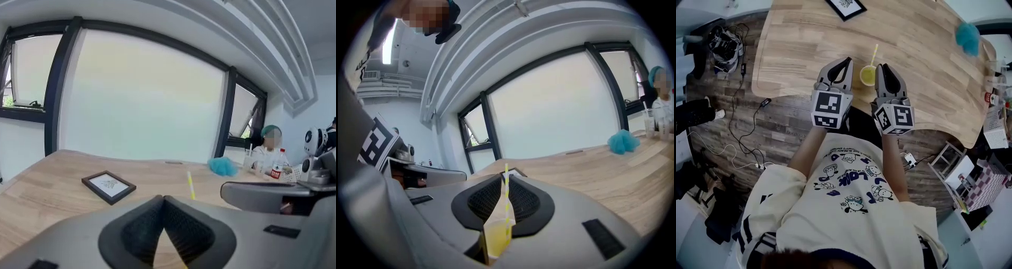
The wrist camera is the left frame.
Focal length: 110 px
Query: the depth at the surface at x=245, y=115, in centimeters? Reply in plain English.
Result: The camera is 160.4cm from the surface at x=245, y=115.
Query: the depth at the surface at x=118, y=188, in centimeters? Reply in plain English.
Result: The camera is 31.1cm from the surface at x=118, y=188.
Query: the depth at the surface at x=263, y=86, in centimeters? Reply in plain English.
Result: The camera is 133.7cm from the surface at x=263, y=86.
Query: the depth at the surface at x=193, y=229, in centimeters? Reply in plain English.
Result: The camera is 6.3cm from the surface at x=193, y=229.
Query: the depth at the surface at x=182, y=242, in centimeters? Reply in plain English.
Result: The camera is 7.0cm from the surface at x=182, y=242.
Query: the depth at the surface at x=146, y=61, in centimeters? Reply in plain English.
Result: The camera is 88.8cm from the surface at x=146, y=61.
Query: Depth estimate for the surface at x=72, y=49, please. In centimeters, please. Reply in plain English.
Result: 62.6cm from the camera.
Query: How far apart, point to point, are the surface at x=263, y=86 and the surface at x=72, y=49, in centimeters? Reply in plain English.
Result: I'd say 227.9cm.
